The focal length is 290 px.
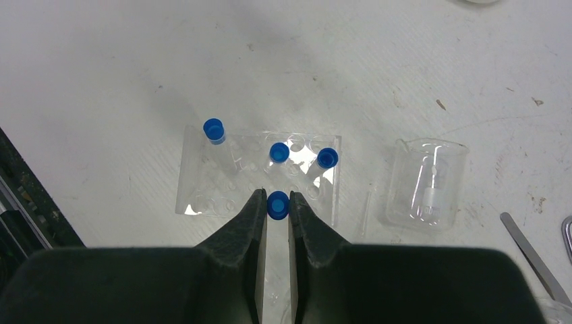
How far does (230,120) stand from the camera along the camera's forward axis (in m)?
0.284

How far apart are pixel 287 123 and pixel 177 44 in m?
0.139

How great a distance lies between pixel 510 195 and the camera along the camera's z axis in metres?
0.268

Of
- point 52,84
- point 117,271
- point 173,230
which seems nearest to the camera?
point 117,271

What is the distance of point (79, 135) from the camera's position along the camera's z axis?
11.27 inches

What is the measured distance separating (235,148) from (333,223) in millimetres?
116

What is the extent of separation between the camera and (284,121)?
282 millimetres

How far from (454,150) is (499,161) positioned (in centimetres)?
4.2

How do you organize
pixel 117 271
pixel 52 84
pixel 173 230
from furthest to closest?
1. pixel 52 84
2. pixel 173 230
3. pixel 117 271

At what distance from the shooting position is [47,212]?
0.924 feet

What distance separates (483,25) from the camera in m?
0.288

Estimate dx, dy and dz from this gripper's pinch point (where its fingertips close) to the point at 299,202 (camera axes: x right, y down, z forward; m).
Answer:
(0.010, -0.001, -0.024)

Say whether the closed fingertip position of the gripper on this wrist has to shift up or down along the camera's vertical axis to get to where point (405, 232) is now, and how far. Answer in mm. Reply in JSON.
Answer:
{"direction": "down", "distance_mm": 47}

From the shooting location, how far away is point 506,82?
281 mm

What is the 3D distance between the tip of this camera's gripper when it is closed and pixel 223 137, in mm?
77

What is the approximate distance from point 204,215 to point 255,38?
181mm

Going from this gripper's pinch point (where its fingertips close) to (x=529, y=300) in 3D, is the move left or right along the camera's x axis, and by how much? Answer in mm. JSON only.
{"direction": "right", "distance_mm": 29}

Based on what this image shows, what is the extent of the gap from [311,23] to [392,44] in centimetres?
8.3

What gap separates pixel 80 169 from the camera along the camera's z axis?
28.2 centimetres

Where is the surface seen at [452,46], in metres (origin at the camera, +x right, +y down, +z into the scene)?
(0.167, -0.113, 0.287)

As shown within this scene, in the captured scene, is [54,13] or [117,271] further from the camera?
[54,13]

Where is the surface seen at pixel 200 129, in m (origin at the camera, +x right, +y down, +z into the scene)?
(-0.081, -0.031, 0.284)

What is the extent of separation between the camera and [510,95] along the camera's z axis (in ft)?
0.916

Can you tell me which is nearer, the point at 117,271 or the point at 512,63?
the point at 117,271

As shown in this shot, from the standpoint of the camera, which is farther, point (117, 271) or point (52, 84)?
point (52, 84)

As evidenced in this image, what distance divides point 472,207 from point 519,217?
0.140 ft

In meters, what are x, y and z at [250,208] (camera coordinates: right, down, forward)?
(-0.013, 0.018, 0.116)
